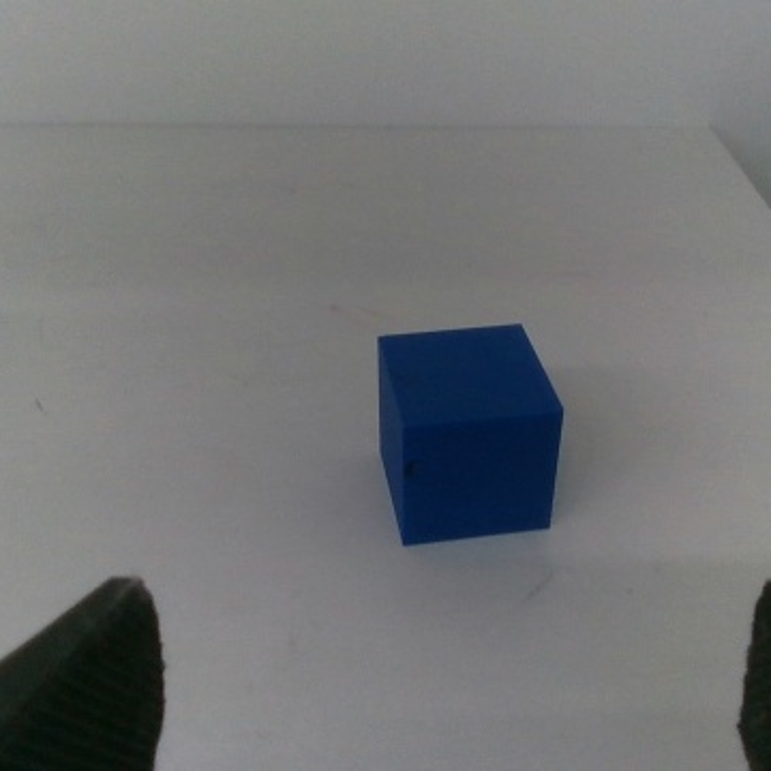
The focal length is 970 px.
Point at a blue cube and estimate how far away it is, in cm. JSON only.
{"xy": [463, 435], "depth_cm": 28.8}
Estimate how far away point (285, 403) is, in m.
0.38
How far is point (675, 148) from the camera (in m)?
0.59
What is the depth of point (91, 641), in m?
0.10
